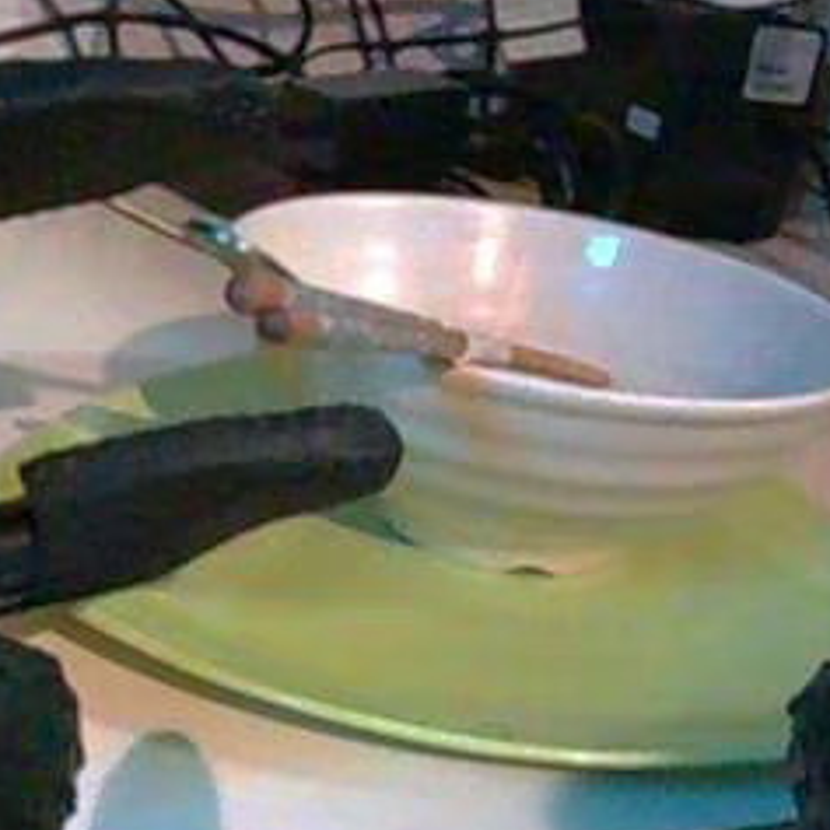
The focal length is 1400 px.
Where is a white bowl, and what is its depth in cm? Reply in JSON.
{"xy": [733, 365], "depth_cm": 37.8}
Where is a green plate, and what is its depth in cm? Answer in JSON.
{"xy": [663, 660], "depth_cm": 31.6}
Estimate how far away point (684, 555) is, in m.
0.366
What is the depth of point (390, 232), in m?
0.401
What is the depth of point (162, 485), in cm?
19.9
